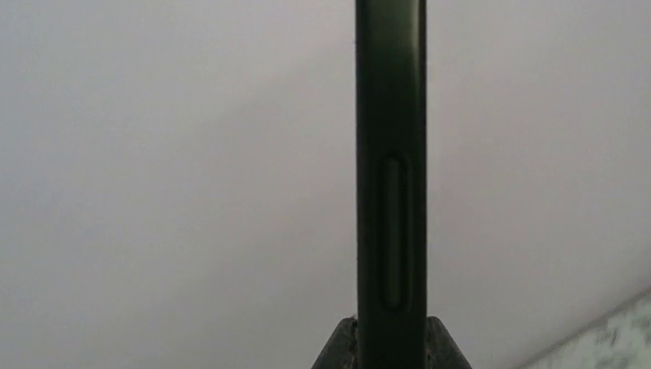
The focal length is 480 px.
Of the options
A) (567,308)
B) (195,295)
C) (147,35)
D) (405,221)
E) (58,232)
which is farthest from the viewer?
(567,308)

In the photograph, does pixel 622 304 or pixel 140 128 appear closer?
pixel 140 128

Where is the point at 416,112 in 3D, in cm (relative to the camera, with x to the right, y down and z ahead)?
(1.2, -1.0, 6.2)

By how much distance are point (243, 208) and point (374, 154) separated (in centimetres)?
26.7

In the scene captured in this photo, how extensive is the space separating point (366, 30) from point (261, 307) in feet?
1.068

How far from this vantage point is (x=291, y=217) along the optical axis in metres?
0.330

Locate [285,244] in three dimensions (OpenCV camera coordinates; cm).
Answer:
(-2.7, 4.2, 34.1)

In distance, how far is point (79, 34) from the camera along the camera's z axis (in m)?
0.265

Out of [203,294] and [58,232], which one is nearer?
[58,232]

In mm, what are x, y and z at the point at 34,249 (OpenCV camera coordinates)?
(-180, 40, 320)

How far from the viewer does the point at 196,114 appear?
29.1cm

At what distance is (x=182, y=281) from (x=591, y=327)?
1.165 feet

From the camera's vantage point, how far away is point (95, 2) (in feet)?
0.848

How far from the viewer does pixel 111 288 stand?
0.340 meters

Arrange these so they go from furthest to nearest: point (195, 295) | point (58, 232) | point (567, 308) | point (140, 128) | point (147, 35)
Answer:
point (567, 308) > point (195, 295) > point (58, 232) > point (140, 128) > point (147, 35)

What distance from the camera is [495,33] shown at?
287 millimetres

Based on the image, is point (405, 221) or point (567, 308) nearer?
point (405, 221)

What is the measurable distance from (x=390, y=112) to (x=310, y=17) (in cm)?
22.5

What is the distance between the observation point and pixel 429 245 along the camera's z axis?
35.7 centimetres

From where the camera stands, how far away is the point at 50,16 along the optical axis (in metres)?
0.259

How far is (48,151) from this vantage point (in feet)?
0.962

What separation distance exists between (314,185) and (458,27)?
136mm
